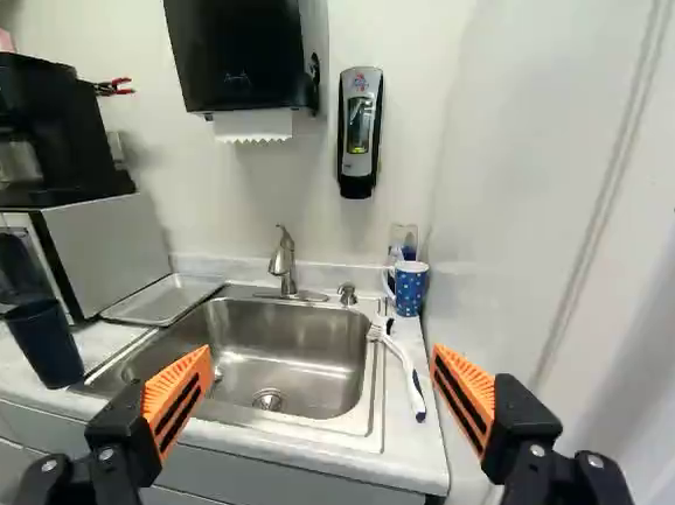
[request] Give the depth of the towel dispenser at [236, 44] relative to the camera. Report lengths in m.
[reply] 0.562 m
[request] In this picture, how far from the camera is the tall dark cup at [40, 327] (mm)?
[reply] 514 mm
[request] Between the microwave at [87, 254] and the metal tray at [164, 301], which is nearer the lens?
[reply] the microwave
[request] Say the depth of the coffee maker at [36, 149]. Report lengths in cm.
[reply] 70.6 cm
